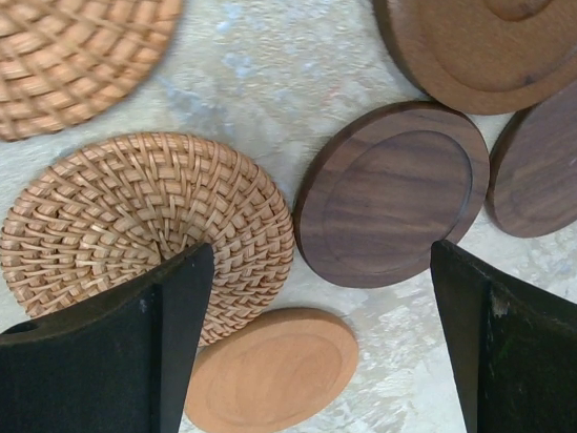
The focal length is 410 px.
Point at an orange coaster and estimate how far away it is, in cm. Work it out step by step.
Location: (271, 376)
Edge pixels: (192, 422), (348, 329)
Size in the image = √((348 − 192)² + (422 − 329)²) = 182 px
Actual size ≈ 9.0 cm
Depth = focal length × actual size / size in the image = 410 × 9.0 / 182 = 20.3 cm
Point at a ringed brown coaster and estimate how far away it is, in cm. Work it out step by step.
Location: (122, 204)
Edge pixels: (10, 209), (292, 255)
Size in the image = √((292 − 10)² + (255 − 209)²) = 286 px
Actual size ≈ 9.3 cm
Depth = focal length × actual size / size in the image = 410 × 9.3 / 286 = 13.3 cm
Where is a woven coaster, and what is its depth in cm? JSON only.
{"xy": [80, 19], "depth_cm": 10.3}
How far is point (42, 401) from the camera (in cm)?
6.1
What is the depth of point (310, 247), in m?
0.166
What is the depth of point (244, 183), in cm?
14.1
